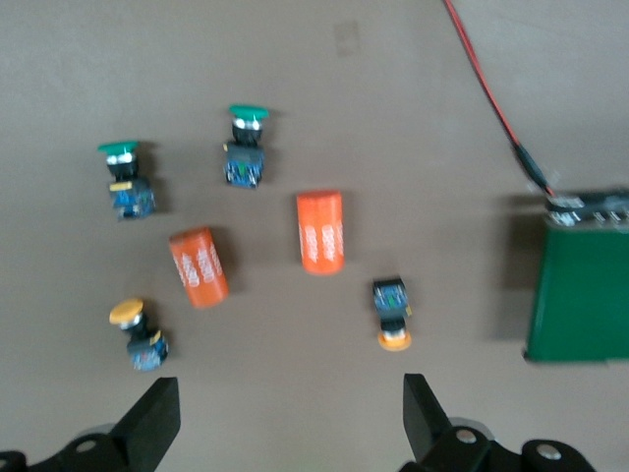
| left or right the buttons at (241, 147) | Left. |
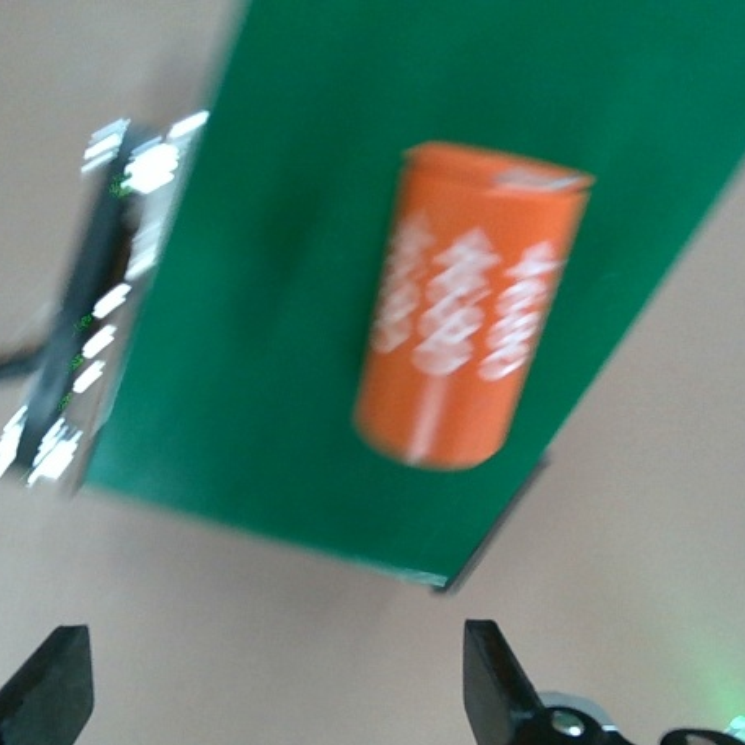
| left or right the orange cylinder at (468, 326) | Right. |
